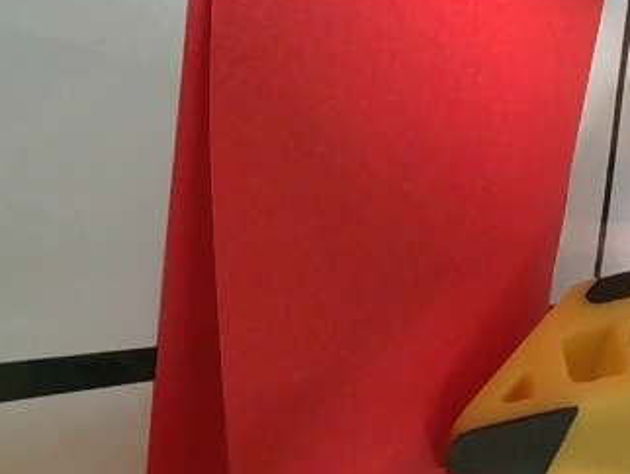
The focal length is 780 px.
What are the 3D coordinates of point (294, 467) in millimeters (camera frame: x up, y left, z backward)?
(-33, 3, -109)

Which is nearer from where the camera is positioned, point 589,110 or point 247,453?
point 247,453

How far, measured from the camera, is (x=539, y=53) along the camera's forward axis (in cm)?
14.6

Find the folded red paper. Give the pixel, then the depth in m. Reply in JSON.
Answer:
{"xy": [398, 210], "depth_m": 0.121}

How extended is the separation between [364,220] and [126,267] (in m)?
0.039

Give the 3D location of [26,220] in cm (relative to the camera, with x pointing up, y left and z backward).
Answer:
(0.1, 2.8, -8.0)

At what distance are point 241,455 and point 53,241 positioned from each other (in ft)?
0.125

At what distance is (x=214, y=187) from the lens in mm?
96

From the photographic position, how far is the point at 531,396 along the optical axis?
12.9 cm

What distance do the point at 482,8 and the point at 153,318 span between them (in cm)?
7.8

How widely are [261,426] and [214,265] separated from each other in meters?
0.024

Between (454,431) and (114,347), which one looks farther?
(454,431)

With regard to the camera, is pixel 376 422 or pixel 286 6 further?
pixel 376 422

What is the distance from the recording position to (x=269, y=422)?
10.5cm

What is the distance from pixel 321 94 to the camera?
0.107 metres

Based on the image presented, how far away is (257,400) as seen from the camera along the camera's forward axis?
10.4cm

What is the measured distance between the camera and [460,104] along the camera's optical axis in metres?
0.130

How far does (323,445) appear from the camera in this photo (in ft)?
0.371
